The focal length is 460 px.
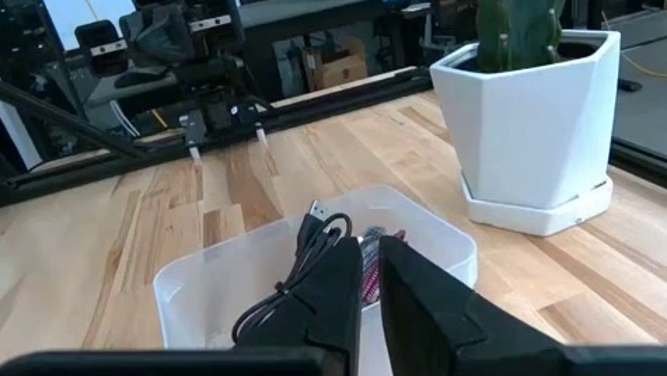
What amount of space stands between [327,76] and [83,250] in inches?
121.34

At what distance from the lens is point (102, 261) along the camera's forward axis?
1.583 feet

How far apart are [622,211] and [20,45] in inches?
152.35

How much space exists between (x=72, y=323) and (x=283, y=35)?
0.858 meters

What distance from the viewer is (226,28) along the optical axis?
0.536m

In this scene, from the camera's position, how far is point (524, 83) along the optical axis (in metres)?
0.324

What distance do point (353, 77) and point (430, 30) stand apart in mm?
744

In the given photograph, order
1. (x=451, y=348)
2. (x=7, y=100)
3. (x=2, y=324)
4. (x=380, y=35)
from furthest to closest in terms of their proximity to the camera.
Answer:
1. (x=380, y=35)
2. (x=7, y=100)
3. (x=2, y=324)
4. (x=451, y=348)

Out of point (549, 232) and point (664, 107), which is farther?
point (664, 107)

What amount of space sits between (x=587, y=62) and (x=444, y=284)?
300 millimetres

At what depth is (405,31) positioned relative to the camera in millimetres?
3004

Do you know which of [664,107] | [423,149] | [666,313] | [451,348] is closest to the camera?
[451,348]

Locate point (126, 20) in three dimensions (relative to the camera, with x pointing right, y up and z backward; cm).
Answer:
(-23.4, 19.0, -50.5)

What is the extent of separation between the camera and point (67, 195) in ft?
2.226

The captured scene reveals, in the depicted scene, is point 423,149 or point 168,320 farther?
point 423,149

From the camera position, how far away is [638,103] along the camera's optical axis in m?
2.753

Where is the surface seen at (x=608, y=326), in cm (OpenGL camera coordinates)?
(17.5, -8.8, -29.1)

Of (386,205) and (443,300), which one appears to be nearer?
(443,300)

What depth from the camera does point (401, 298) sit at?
0.268 feet

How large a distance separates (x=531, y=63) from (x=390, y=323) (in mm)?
328

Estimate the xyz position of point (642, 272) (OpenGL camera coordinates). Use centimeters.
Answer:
(22.0, -6.0, -32.6)

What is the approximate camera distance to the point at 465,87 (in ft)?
1.155

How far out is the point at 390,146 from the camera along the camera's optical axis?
0.617m
